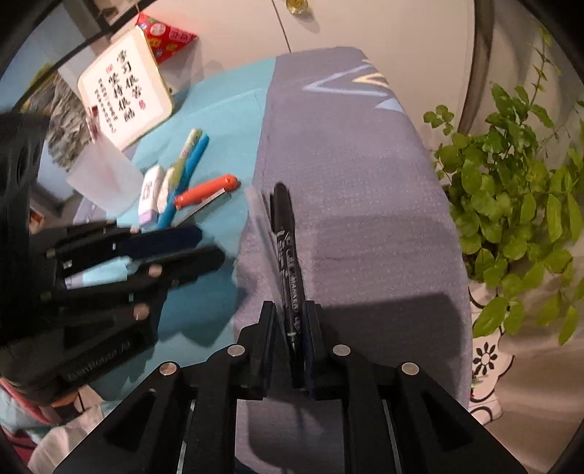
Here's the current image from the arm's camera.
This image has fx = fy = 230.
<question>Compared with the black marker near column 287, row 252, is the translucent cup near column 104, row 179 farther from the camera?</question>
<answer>Yes</answer>
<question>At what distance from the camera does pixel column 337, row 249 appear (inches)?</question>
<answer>Approximately 5.5 in</answer>
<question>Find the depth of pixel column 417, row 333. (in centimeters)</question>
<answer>Approximately 10.6 cm</answer>
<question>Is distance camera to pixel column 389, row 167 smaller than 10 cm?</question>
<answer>No</answer>
